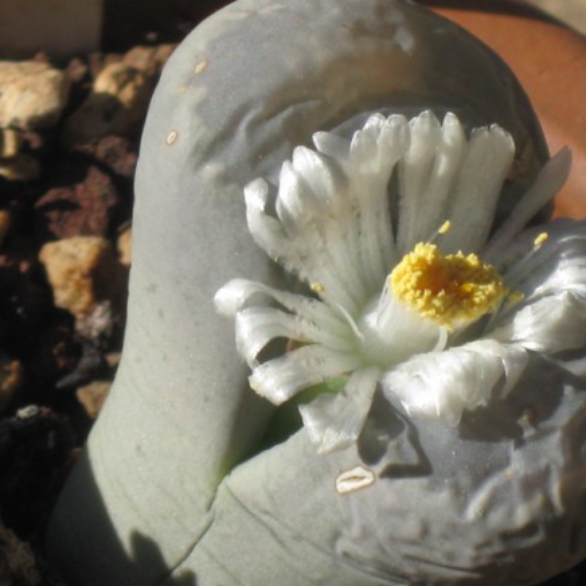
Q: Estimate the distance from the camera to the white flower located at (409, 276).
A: 125 mm
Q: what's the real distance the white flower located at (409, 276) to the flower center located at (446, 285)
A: 3 mm
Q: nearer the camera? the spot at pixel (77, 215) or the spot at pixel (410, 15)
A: the spot at pixel (410, 15)
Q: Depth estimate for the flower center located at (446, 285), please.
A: 125 mm
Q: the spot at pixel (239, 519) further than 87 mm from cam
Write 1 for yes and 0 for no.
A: 1
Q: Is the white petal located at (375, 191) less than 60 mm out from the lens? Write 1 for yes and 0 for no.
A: 0
